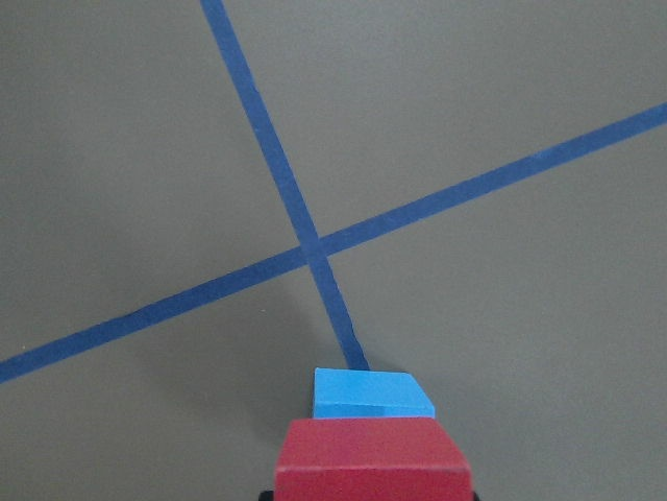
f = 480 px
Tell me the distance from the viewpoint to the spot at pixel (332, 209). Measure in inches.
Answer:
9.5 inches.
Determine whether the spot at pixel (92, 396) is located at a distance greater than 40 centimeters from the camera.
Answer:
No.
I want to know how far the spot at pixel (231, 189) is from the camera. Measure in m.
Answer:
0.237 meters.
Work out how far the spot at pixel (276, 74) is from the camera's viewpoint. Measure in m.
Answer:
0.237 meters.
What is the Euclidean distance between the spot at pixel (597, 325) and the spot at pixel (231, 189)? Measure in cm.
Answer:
19.9 centimeters.
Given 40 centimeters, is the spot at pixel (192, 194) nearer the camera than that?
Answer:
Yes.
